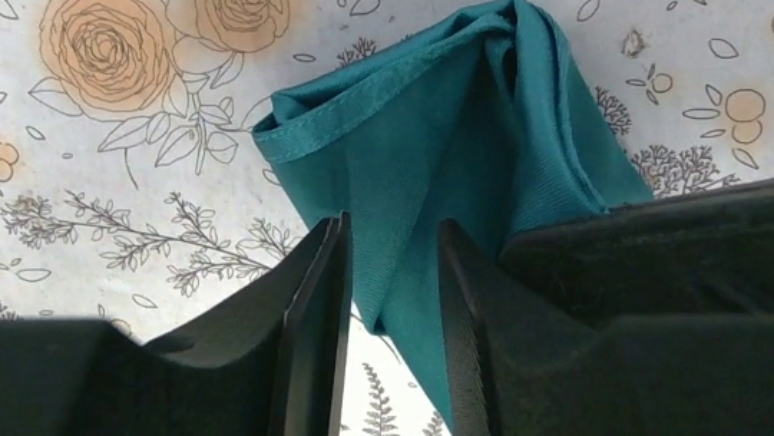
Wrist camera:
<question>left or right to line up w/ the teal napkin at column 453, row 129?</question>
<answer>right</answer>
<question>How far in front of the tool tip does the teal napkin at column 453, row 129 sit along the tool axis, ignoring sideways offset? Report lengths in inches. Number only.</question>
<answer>0.8</answer>
